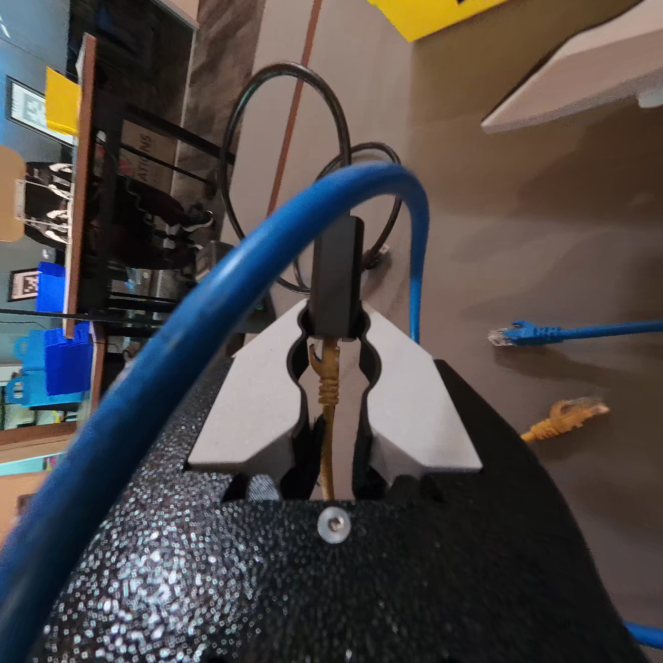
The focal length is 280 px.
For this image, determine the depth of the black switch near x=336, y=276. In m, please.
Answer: 0.115
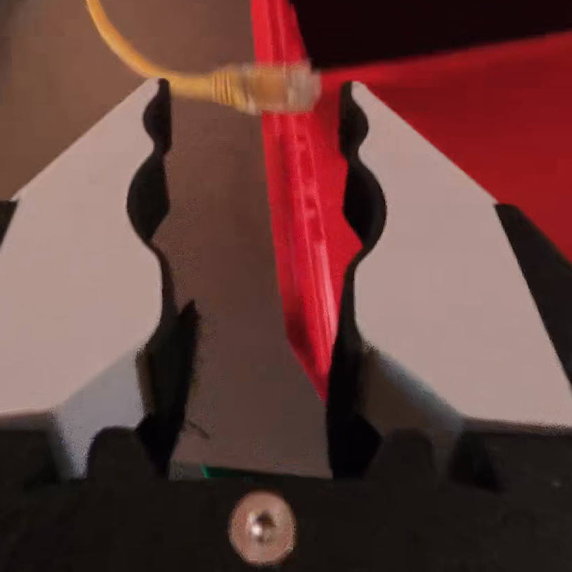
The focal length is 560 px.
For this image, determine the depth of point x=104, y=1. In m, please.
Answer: 0.301
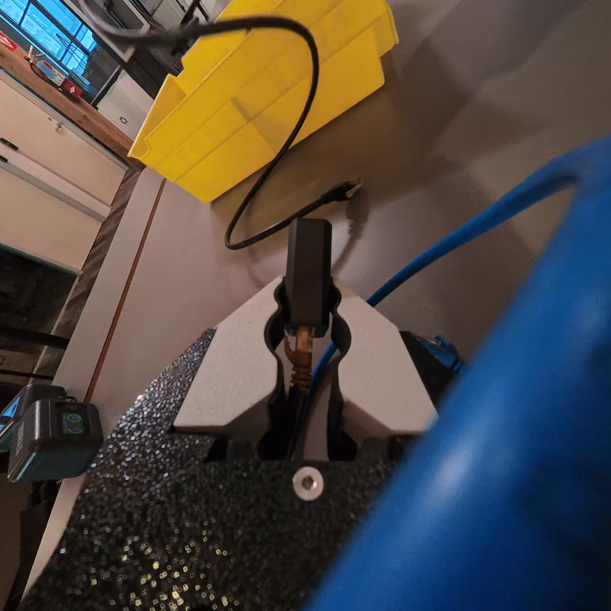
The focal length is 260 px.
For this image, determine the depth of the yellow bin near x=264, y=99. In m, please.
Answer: 0.256
